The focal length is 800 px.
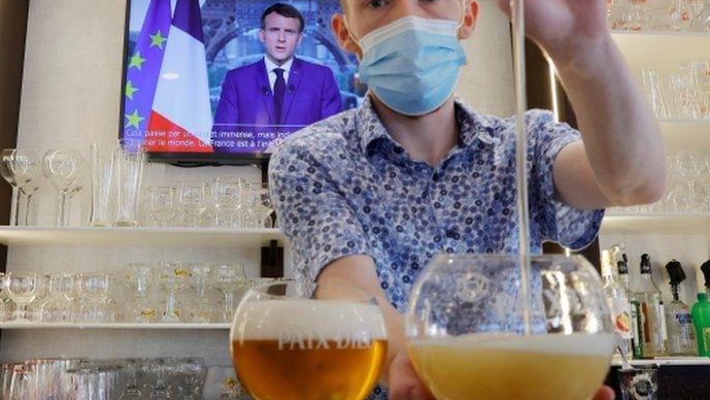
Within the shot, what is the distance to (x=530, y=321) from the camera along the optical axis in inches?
20.4

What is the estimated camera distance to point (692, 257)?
348 cm

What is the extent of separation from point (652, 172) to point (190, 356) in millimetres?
2431

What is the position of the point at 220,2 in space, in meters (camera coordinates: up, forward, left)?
(0.84, 3.39, 0.58)

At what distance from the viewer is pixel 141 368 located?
2.71 meters

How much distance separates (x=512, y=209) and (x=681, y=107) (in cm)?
230

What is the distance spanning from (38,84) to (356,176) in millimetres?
2621

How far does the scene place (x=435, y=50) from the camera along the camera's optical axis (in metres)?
1.35

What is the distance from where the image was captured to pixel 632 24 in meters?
3.26

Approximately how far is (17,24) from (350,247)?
2779 millimetres

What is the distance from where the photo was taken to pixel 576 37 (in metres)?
0.79

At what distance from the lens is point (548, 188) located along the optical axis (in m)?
1.25

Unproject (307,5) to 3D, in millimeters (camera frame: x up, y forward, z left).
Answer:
(833, 3415, 203)

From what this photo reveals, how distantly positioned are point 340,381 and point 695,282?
321 centimetres

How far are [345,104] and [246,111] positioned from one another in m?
0.41

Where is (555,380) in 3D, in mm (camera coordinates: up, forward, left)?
(-113, 517, -125)

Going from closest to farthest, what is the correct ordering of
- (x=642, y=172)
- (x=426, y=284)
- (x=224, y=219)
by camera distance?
(x=426, y=284), (x=642, y=172), (x=224, y=219)

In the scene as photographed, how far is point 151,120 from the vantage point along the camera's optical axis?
3231mm

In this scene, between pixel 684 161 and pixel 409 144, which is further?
pixel 684 161

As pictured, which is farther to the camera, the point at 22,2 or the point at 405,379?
the point at 22,2

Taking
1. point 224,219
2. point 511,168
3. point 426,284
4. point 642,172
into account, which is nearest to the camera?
point 426,284

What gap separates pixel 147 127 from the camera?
10.6 feet

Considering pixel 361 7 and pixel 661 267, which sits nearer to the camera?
pixel 361 7
